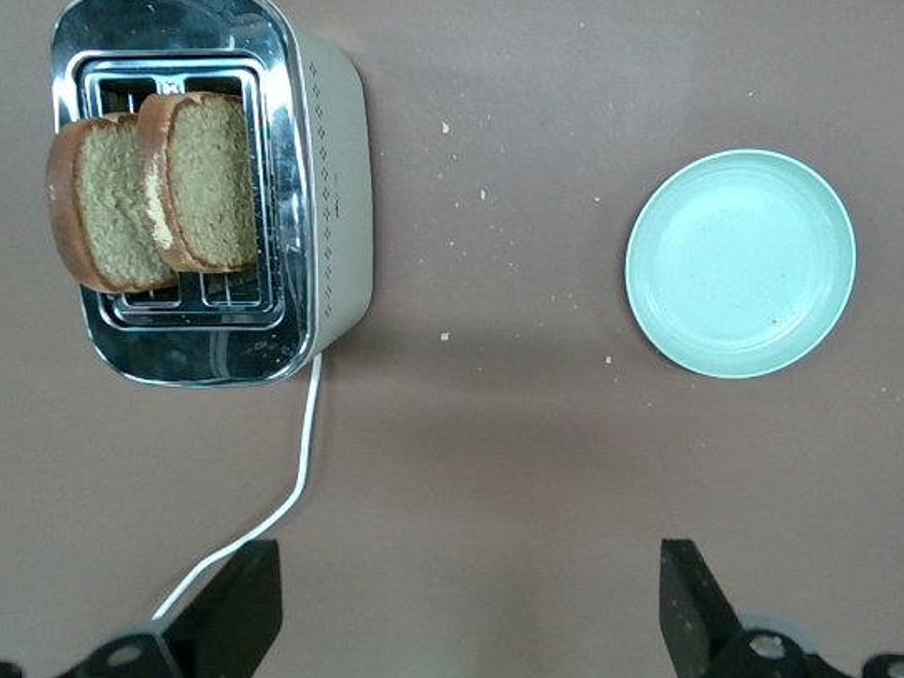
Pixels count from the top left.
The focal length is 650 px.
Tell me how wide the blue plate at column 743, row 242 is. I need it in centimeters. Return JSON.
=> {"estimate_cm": 19.7}
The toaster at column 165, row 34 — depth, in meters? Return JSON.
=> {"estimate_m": 0.373}
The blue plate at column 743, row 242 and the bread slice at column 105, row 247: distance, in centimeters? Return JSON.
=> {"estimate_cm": 47.9}
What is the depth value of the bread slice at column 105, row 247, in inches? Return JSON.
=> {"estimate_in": 14.4}
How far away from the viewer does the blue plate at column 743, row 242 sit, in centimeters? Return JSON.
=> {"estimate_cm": 56.5}
